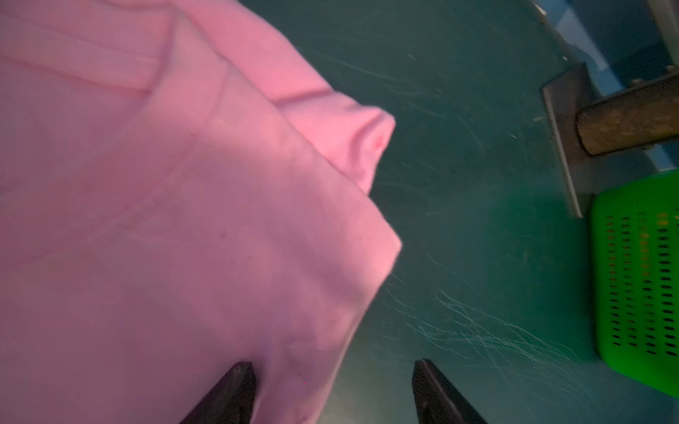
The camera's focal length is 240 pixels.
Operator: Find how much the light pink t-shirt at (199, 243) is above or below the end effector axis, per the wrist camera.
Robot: up by 1.6 inches
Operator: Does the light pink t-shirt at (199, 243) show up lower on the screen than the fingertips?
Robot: no
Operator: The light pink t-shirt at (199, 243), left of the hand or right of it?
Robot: left
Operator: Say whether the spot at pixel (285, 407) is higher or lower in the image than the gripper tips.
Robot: lower
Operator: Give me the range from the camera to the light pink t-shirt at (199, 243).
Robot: about 3.5 inches
